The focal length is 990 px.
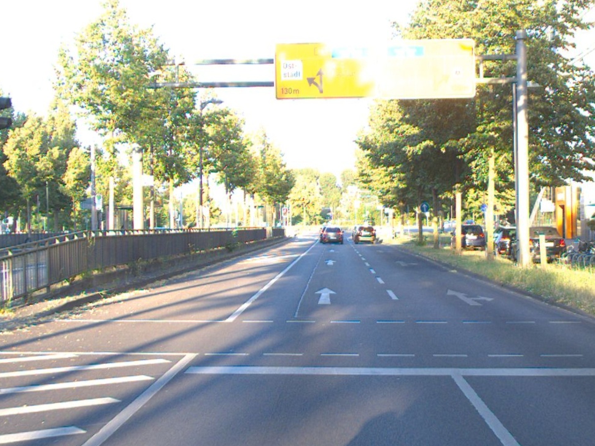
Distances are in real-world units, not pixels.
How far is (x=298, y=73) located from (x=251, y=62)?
1.56 meters

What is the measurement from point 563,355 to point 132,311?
836 centimetres

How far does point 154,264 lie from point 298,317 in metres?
13.6

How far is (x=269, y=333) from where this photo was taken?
45.5 feet

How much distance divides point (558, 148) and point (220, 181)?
25.9 metres

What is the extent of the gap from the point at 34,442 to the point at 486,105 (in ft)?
102

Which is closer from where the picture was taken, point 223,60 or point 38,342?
point 38,342

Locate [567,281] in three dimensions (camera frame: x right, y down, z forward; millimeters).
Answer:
(6330, 1316, 22965)

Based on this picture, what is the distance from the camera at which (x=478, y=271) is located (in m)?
30.5

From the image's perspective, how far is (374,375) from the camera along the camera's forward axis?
998 centimetres

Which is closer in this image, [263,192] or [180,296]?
[180,296]

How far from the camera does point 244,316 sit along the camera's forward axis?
53.7ft

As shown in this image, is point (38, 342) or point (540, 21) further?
point (540, 21)

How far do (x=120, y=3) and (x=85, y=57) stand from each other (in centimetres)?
188

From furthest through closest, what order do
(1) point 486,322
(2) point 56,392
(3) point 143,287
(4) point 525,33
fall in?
1. (4) point 525,33
2. (3) point 143,287
3. (1) point 486,322
4. (2) point 56,392

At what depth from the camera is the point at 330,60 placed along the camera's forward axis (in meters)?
31.6

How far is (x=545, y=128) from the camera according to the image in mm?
36337

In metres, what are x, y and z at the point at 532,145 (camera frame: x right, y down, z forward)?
(8.72, -2.75, 36.48)

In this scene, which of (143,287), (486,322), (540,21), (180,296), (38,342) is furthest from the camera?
(540,21)

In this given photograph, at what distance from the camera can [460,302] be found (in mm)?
19210

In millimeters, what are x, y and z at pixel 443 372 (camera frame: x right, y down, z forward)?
(1532, 1493, 10328)

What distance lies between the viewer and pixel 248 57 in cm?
3144

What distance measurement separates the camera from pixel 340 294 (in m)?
21.4
